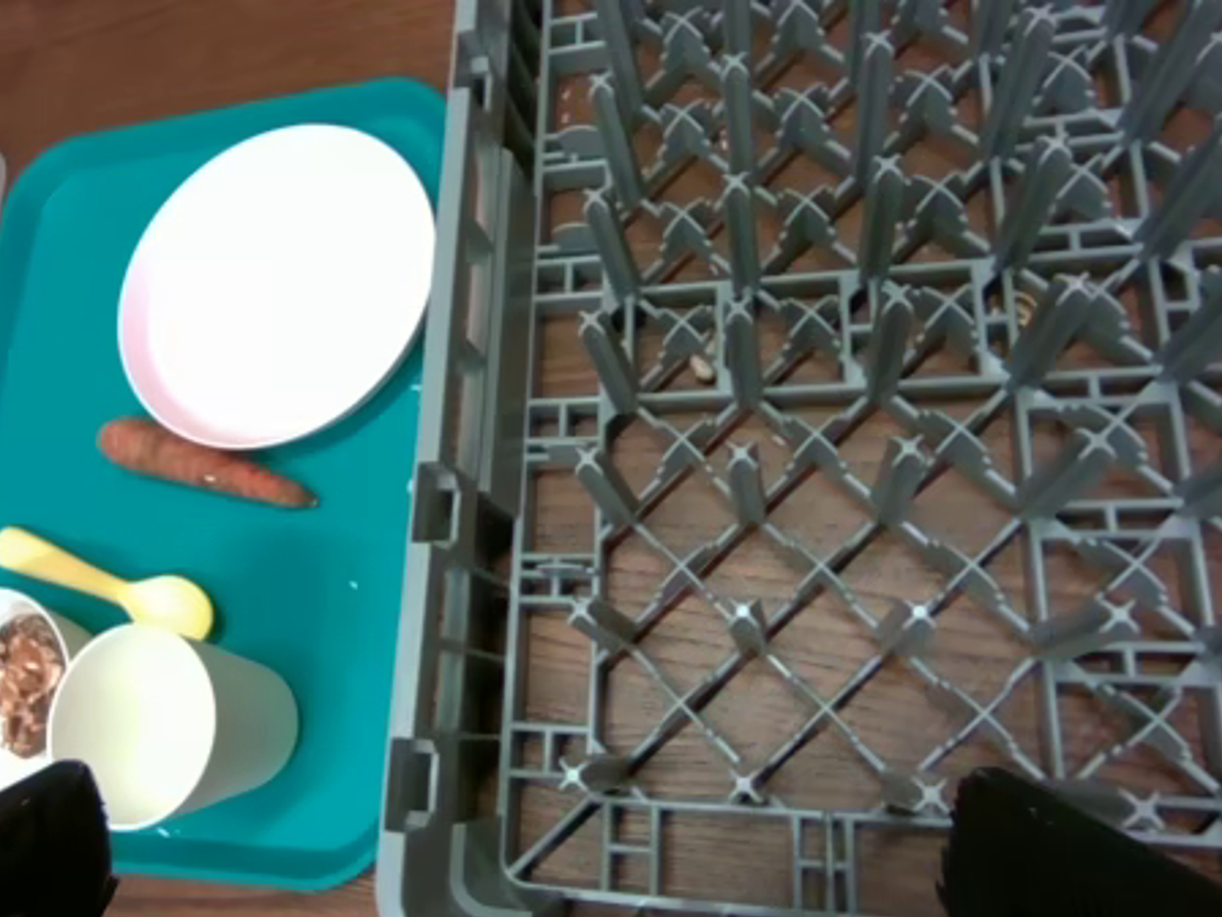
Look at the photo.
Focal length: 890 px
(1) If we cropped this photo down to only its left half, would the cup still be in it?
Solution: Yes
(2) If the gripper is at the image centre, which way, left or right, must it move in the image to get away from the cup?
Solution: Right
(3) If I push the grey rack at (879, 249) from its left side, will it move toward the centre or away from the centre of the photo?
Solution: Away from the centre
